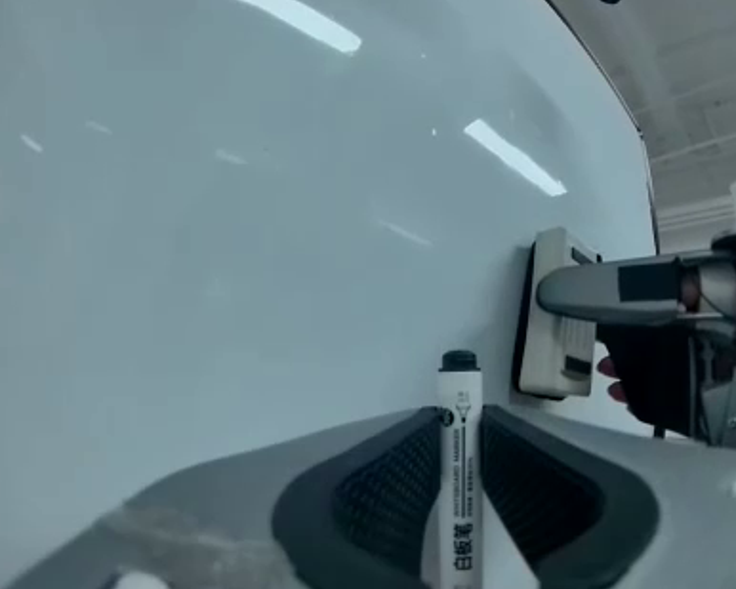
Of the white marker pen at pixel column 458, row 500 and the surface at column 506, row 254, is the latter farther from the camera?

Yes.

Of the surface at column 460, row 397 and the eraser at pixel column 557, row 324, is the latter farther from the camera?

Yes.

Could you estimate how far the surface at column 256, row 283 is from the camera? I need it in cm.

About 12.5 cm.

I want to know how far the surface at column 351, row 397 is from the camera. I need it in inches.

About 5.5 in.

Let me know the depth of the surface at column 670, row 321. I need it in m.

About 0.087 m.

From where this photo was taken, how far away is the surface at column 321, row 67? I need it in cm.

About 13.5 cm.

